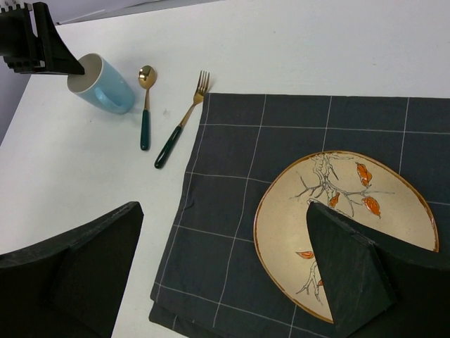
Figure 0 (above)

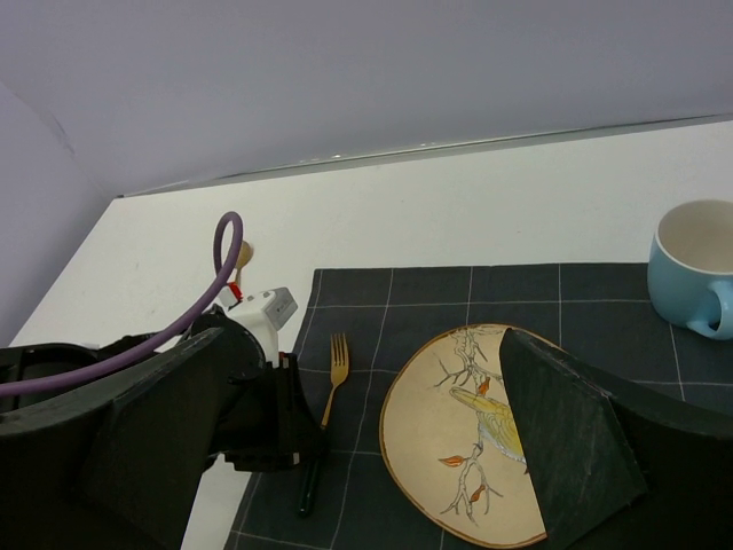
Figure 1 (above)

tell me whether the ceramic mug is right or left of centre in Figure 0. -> left
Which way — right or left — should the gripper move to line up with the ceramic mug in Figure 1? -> right
